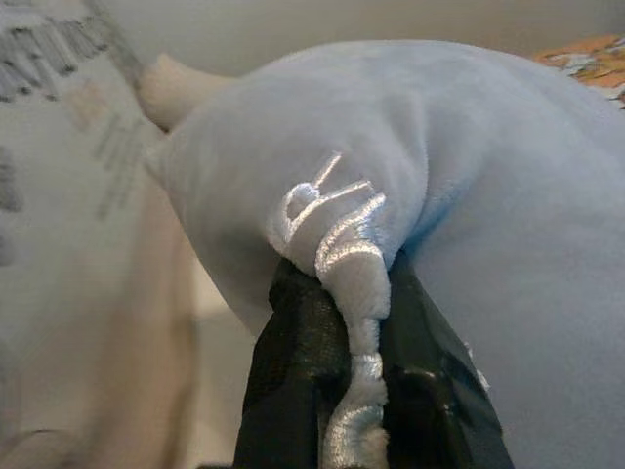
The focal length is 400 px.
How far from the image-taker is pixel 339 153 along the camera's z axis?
9.5 cm

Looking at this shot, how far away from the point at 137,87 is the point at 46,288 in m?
0.83

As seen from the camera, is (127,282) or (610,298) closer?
(610,298)

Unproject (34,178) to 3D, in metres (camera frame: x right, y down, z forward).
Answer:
(-0.230, -0.048, 0.330)

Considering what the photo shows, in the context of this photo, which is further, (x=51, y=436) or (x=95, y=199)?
(x=95, y=199)

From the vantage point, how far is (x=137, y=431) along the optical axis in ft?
0.99

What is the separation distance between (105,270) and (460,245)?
37.1cm

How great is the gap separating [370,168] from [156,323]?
39.0cm

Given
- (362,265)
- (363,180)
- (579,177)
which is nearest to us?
(362,265)

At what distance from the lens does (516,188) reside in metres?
0.11

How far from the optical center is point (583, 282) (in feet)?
0.31

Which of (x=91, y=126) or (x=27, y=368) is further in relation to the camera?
(x=91, y=126)

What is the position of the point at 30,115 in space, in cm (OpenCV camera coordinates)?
(-26.3, -11.3, 37.3)

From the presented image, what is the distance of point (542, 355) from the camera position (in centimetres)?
8.4

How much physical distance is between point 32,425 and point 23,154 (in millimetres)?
218

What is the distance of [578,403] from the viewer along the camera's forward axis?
3.06 inches

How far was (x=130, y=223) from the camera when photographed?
51.7cm

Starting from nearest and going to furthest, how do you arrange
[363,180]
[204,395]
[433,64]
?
[363,180]
[433,64]
[204,395]

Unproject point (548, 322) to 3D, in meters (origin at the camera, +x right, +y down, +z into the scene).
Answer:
(0.051, 0.019, 0.088)

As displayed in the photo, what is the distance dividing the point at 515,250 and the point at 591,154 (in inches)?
2.22

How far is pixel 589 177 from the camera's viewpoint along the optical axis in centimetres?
12.0

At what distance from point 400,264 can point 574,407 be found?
0.145 feet

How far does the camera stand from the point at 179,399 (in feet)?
1.18
